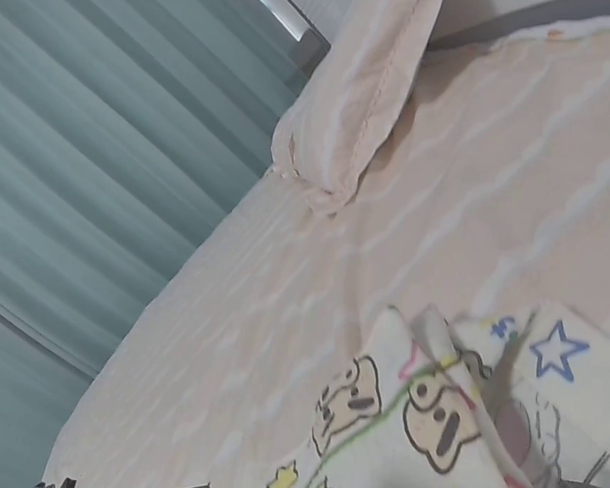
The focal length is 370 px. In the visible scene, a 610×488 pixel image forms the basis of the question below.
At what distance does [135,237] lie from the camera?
155.9cm

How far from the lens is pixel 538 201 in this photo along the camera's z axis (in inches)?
7.93

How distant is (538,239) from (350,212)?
244 mm

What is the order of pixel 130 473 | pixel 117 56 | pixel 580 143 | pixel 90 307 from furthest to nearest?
pixel 90 307, pixel 117 56, pixel 130 473, pixel 580 143

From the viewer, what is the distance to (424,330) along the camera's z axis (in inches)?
6.02

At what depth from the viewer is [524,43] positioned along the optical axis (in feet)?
1.296

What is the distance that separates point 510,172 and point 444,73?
14.21 inches

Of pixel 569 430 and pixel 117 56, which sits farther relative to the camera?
pixel 117 56

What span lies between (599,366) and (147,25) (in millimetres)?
1752

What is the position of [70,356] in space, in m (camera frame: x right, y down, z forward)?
(-1.148, 0.489, 1.601)

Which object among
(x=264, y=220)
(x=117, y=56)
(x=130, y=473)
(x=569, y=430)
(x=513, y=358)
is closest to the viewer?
(x=569, y=430)

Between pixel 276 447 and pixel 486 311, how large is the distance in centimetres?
16.0

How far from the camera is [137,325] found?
1.291m

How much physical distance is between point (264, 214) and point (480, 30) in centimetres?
51.4

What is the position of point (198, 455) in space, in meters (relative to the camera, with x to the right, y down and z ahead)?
(-0.103, 0.184, 0.295)

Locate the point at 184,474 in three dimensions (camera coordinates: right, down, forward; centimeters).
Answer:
(-11.8, 20.3, 29.1)

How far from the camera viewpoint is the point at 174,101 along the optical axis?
1479 millimetres

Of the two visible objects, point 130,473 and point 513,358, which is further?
point 130,473

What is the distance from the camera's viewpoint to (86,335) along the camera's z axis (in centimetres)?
160.1

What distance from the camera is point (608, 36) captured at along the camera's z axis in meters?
0.266

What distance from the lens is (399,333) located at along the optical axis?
150mm

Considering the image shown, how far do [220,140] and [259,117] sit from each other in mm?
189

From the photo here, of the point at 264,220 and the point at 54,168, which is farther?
the point at 54,168
